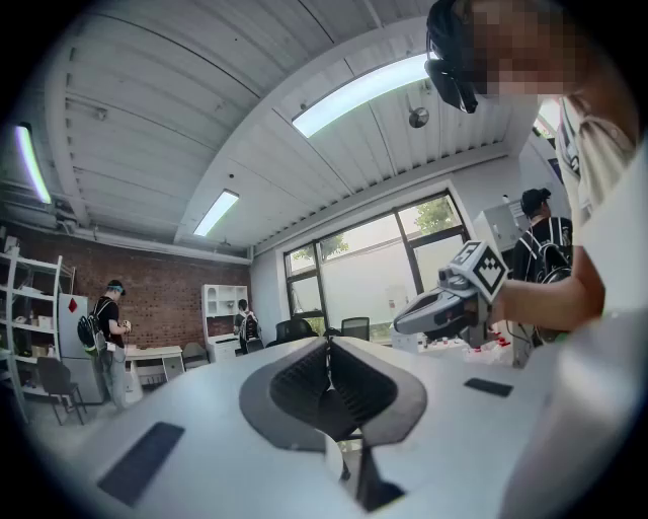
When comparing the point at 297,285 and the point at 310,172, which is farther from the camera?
the point at 297,285

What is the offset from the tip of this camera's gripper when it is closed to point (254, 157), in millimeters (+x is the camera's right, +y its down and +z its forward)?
(-799, -1205, 1313)

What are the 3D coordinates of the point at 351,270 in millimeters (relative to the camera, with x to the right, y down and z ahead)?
(474, 175, 2695)

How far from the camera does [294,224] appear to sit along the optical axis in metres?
3.021

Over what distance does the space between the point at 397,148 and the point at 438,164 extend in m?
0.707

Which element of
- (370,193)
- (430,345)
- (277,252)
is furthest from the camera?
(277,252)

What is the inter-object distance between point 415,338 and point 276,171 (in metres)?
2.597

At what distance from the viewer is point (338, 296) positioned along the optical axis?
277.6 cm

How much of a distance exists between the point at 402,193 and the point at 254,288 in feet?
12.505

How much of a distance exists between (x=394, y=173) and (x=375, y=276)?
1634mm

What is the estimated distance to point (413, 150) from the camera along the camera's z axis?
5.087 feet

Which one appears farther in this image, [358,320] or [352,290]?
[352,290]

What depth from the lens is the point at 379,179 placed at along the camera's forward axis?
6.841 feet

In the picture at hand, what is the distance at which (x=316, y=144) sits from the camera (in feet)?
4.659

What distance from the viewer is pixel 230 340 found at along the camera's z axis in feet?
8.234

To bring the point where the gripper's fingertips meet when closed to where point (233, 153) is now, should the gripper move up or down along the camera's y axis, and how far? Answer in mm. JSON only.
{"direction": "up", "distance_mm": 1208}

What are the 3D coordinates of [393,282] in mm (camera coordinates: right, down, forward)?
(1075, 348, 2278)

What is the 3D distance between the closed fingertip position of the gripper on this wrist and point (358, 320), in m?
2.290

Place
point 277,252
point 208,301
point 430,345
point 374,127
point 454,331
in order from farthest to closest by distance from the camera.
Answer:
point 277,252
point 208,301
point 430,345
point 374,127
point 454,331

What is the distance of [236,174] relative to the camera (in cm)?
157.9

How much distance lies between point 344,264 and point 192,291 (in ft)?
10.507

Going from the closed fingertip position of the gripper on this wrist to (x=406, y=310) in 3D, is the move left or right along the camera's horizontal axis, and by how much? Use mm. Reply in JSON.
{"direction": "right", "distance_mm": 119}

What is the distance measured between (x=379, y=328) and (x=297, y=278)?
6.487 feet

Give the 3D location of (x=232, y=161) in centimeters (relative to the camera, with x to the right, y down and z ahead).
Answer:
(-105.3, -112.0, 138.7)

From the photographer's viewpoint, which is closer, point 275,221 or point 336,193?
point 336,193

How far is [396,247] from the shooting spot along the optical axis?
2315 millimetres

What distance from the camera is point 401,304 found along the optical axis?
5.470 ft
